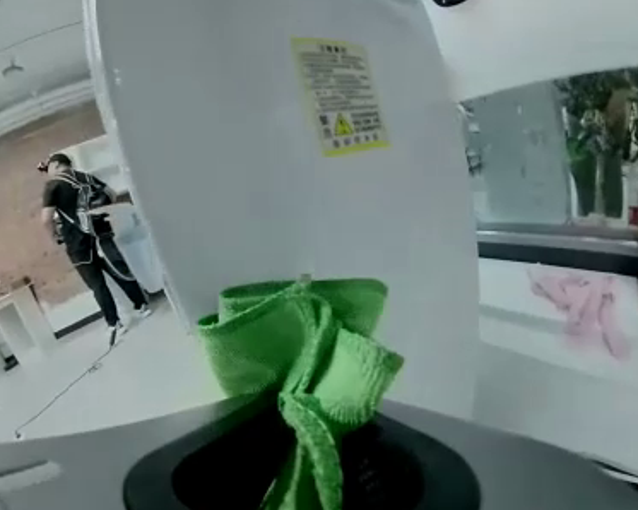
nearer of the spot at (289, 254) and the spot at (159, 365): the spot at (289, 254)
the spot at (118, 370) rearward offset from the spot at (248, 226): 45.3 inches
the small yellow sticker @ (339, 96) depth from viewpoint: 5.1 inches
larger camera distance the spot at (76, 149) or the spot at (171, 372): the spot at (76, 149)
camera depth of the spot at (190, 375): 42.9 inches
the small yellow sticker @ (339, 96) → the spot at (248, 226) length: 3.4 inches
